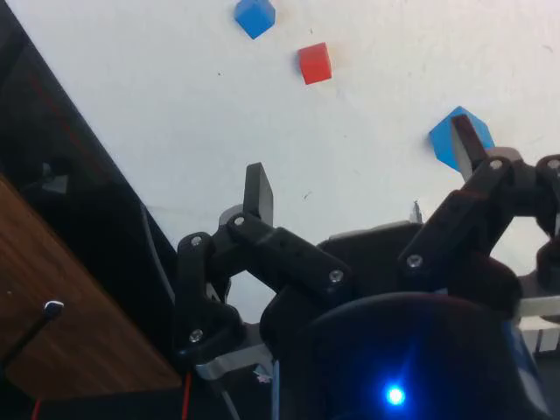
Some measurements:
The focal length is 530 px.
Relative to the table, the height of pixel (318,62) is 3.0cm.
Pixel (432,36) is 0.0cm above the table.
